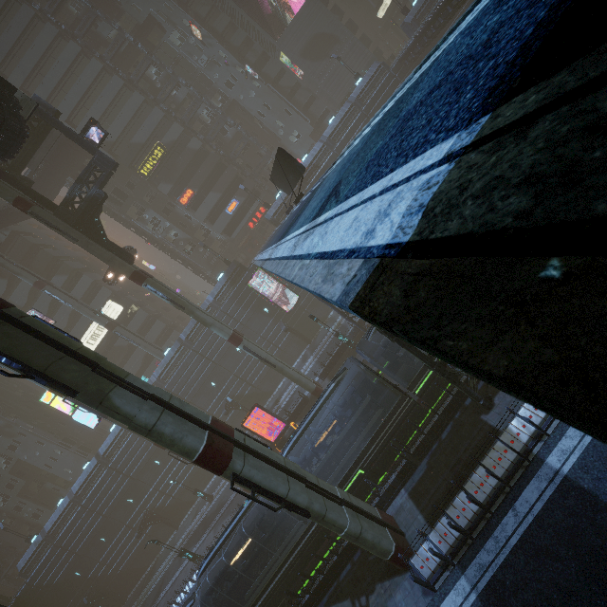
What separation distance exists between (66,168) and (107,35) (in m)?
20.0

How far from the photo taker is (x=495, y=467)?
38.5 feet

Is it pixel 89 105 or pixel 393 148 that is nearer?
pixel 393 148

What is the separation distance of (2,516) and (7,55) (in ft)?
224

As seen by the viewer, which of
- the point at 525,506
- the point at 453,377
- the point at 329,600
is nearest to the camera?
the point at 525,506

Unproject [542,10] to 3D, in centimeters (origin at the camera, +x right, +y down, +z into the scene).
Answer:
(129, -158, 164)

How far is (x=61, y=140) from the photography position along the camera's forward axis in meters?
36.1

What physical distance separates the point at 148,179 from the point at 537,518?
50.5m

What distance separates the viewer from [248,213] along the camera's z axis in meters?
45.8

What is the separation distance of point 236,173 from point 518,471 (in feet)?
150

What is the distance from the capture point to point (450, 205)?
3.96 feet

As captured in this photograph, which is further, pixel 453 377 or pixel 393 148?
pixel 453 377

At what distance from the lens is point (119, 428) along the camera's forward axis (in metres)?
37.9

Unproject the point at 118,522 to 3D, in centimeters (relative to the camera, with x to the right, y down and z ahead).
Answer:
(-2388, 2816, 3909)

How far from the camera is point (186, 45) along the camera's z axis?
4391 centimetres

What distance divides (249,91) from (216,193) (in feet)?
54.8

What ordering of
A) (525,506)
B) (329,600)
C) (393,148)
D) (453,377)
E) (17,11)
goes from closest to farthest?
(393,148) → (525,506) → (453,377) → (329,600) → (17,11)

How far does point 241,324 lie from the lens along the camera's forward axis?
38.2m

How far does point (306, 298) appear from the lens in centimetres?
3928

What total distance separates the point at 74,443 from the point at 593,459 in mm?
67776

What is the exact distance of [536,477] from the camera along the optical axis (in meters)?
10.9

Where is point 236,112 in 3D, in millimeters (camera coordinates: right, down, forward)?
(-11078, -31661, 50281)

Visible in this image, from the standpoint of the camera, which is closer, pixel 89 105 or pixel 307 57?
pixel 89 105
